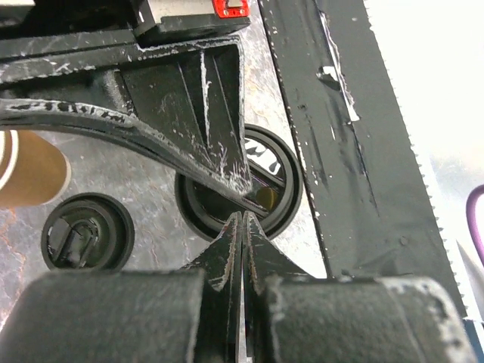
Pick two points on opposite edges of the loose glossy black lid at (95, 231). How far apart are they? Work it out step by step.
Actual size ≈ 8.4 cm
Edges: (42, 231), (134, 231)
Size in the image = 134 - 42 = 92 px
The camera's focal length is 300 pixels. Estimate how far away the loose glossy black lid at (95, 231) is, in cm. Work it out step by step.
Depth = focal length · actual size / size in the image = 300 · 8.4 / 92 = 27.4 cm
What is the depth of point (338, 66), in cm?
31.8
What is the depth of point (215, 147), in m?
0.145
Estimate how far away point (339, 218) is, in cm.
29.3
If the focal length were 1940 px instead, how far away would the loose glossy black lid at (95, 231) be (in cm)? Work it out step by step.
Depth = focal length · actual size / size in the image = 1940 · 8.4 / 92 = 177.1 cm
